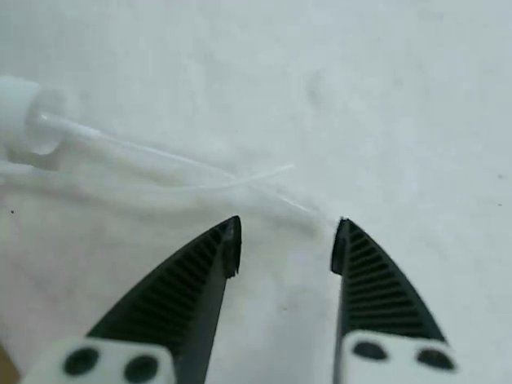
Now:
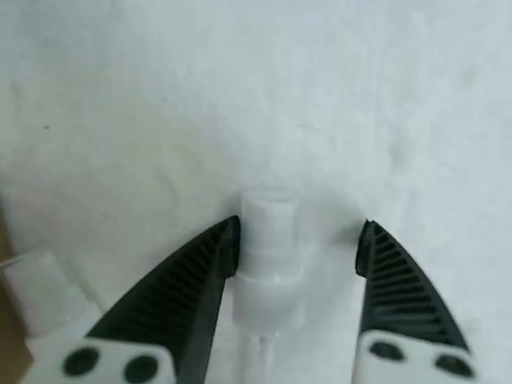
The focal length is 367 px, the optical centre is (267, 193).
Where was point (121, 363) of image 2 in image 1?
on the gripper
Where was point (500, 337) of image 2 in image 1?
[380, 111]
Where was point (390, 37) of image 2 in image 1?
out of view
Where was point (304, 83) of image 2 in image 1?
out of view
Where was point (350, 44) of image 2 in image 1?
out of view
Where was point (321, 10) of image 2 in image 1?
out of view
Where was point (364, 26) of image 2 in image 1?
out of view
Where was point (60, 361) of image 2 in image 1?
on the gripper
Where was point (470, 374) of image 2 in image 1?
on the gripper
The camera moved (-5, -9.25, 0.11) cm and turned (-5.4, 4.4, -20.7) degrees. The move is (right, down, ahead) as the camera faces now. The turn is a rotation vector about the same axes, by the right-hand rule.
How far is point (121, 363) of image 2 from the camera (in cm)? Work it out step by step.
Same point in image 1: it moves with the camera, so can't triangulate
Estimated depth ≈ 7.4 cm
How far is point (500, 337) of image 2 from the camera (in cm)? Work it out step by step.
Same point in image 1: (380, 111)
Lens distortion: small
Corrected for the turn = (380, 111) rotated by (5.4, -4.4, 20.7) degrees = (380, 118)
Shift in y = 118 − 337 = -219 px
Pixels from centre = 118 − 193 = -75 px
Depth = (focal length × move down − pixels from centre × move ahead) / shift = (367 × (-9.25) − (-75) × 0.11) / (-219) = (-3394.75 − (-8.25)) / (-219) = -3386.5 / (-219) = 15.5 cm
